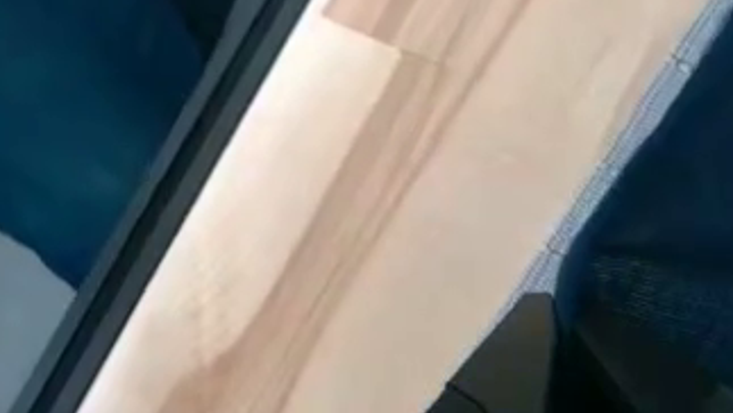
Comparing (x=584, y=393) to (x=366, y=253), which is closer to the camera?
(x=584, y=393)

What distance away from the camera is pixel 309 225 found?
202mm

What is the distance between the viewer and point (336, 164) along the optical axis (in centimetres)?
20.3

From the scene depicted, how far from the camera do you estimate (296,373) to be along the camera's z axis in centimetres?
19.4

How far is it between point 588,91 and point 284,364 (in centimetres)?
10.4

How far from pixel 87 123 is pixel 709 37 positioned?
412mm

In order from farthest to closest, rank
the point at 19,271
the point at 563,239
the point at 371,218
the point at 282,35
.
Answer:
the point at 19,271 > the point at 282,35 > the point at 371,218 > the point at 563,239

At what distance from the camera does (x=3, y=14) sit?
503 millimetres

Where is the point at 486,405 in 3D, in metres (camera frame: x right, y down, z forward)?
(0.011, 0.019, 0.068)

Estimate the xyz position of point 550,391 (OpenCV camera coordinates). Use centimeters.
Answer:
(1.8, 1.9, 7.2)

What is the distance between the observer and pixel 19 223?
20.39 inches

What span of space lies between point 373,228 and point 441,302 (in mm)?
28

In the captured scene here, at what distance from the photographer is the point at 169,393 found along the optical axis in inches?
8.21

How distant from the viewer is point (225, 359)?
203 millimetres

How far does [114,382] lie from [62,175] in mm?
309

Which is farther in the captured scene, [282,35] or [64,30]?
[64,30]

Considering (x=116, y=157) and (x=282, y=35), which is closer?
(x=282, y=35)

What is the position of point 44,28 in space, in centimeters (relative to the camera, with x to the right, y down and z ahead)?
(-20.2, -11.4, 50.1)

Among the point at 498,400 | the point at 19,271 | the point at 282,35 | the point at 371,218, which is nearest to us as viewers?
the point at 498,400

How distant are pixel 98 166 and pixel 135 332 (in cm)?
29.5

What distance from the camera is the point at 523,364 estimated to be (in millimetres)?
76

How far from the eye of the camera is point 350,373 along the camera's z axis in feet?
0.614

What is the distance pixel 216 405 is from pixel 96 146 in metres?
0.328
